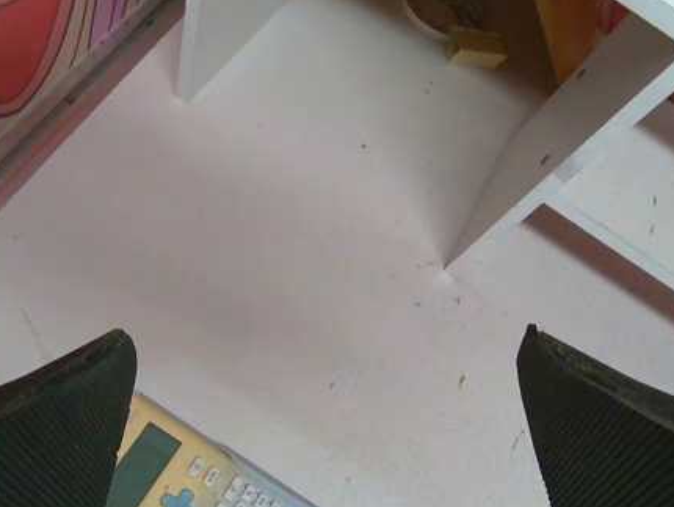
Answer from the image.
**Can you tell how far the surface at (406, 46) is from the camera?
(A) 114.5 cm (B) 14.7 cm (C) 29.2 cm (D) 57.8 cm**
D

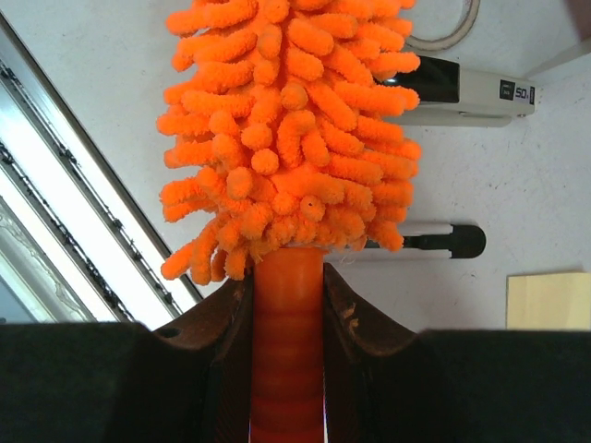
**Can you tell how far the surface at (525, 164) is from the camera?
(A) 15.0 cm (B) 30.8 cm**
B

